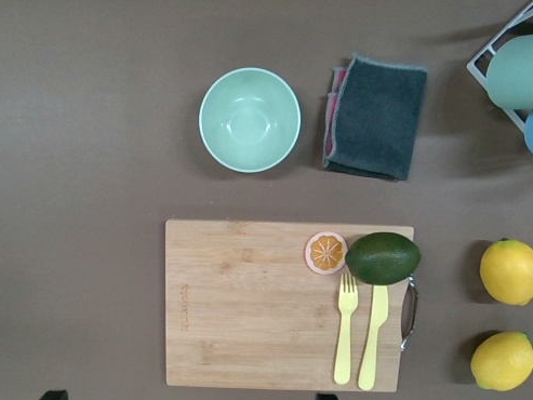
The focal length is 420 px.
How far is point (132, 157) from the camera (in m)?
0.558
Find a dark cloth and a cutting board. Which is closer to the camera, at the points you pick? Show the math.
Dark cloth: pixel (375, 117), depth ≈ 52.1 cm
Cutting board: pixel (287, 305), depth ≈ 57.3 cm
Compare the depths: 52.1 < 57.3
Closer: dark cloth
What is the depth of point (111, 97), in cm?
54.6
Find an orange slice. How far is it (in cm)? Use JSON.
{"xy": [327, 252], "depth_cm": 55.4}
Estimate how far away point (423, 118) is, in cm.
53.9
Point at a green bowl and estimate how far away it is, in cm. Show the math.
Position in the image: (249, 119)
Edges: (250, 68), (250, 172)
Apparent size = 172 - 68 = 104 px
Actual size ≈ 12.1 cm
Distance from the camera = focal length * actual size / apparent size = 420 * 12.1 / 104 = 48.9 cm
